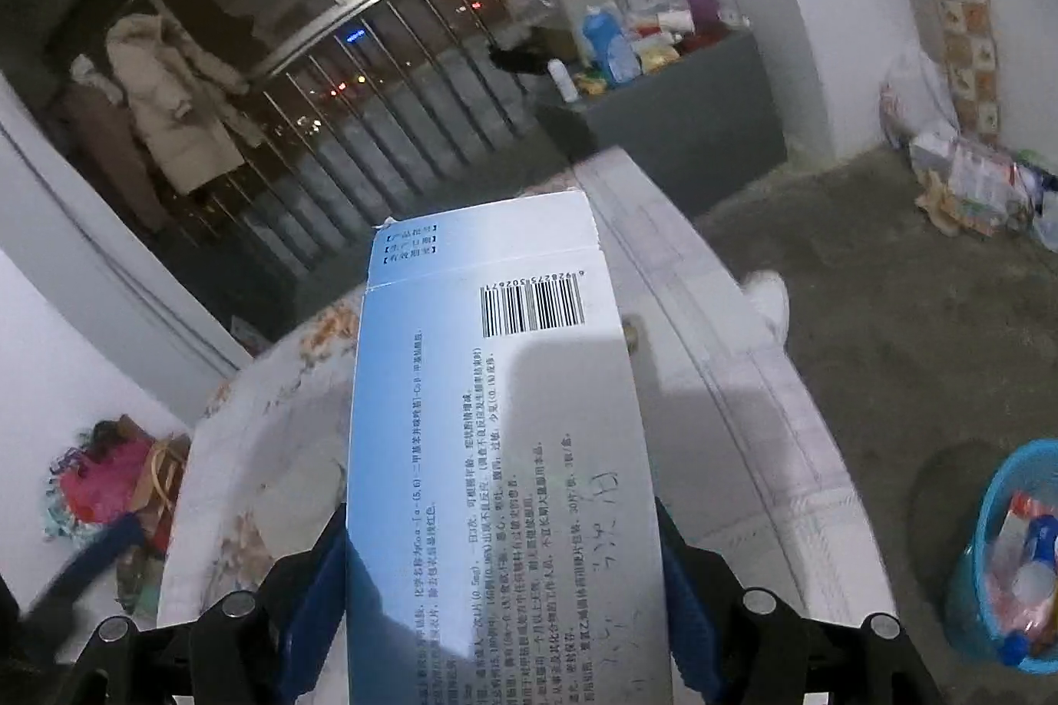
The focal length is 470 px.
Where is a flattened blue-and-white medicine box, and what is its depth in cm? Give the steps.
Location: (501, 492)
Edge pixels: (346, 495), (652, 479)
Span in pixels = √((652 - 346)² + (495 - 479)²) = 306 px
Physical span ≈ 7.3 cm
Distance from the camera = focal length × physical span / span in pixels = 470 × 7.3 / 306 = 11.2 cm
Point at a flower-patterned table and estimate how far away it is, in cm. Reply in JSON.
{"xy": [770, 423], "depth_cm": 21.9}
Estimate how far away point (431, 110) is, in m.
2.07
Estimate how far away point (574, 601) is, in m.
0.09
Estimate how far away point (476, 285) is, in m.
0.13
